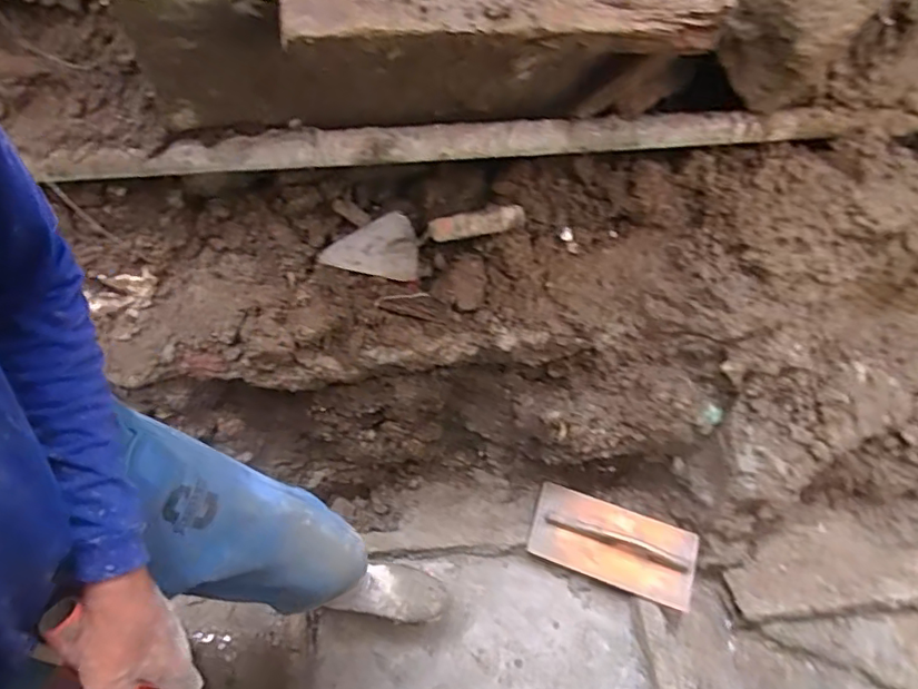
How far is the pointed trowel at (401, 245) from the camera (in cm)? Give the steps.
Opposite edges: (317, 260), (524, 211)
Physical size: about 34.6 cm
Size in pixels = sqrt((524 - 317)^2 + (260 - 211)^2) = 213 px
Focal length: about 620 px
Depth = focal length * physical size / size in pixels = 620 * 34.6 / 213 = 100.7 cm
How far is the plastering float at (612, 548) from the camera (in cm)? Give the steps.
Opposite edges: (532, 518), (694, 577)
Physical size: about 36.5 cm
Size in pixels = sqrt((694 - 532)^2 + (577 - 518)^2) = 172 px
Depth = focal length * physical size / size in pixels = 620 * 36.5 / 172 = 131.6 cm
